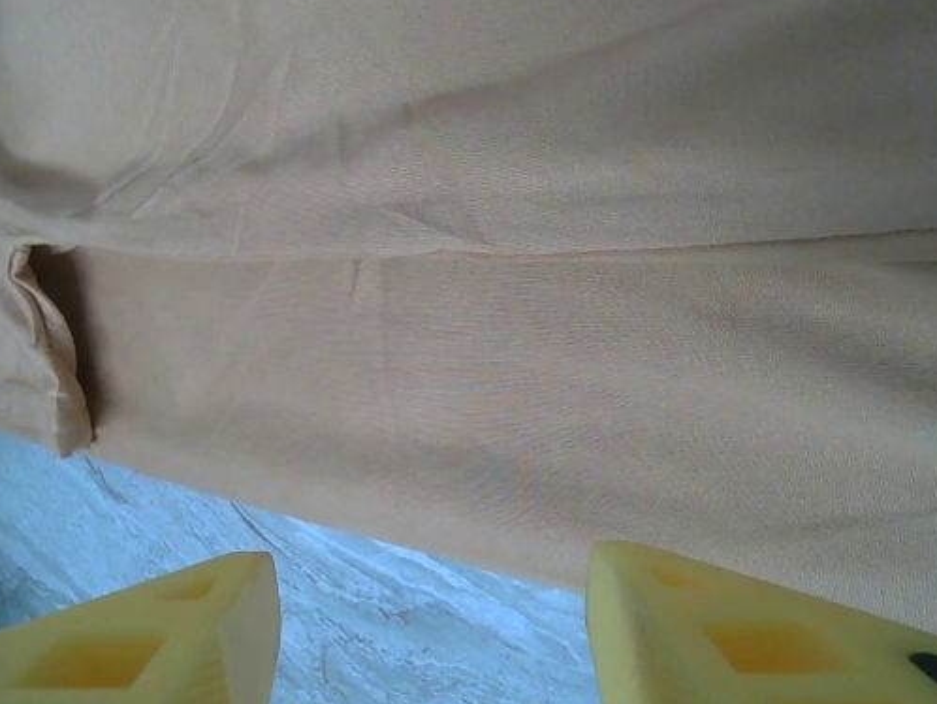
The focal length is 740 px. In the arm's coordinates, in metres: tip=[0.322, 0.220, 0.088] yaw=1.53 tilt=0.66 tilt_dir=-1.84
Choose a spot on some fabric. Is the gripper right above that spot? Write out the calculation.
Fabric: at (524, 208)
Where the gripper would land: (646, 388)
Gap right in the image ≈ -0.028 m
Gap up in the image ≈ 0.035 m
Image right, in the arm's axes = (cos(yaw), sin(yaw)) = (cos(1.53), sin(1.53)) = (0.041, 0.999)
Image up, in the arm's axes = (-sin(yaw), cos(yaw)) = (-0.999, 0.041)
Move = gap right × image right + gap up × image up = -0.028 × (0.041, 0.999) + 0.035 × (-0.999, 0.041) = (-0.036, -0.027) m
New position = tip + move = (0.322, 0.220) + (-0.036, -0.027) = (0.286, 0.193) m
Distance to move = √((-0.036)² + (-0.027)²) = 0.045 m
Lined up (within 0.02 m)? 0.045 ≥ 0.02, so no
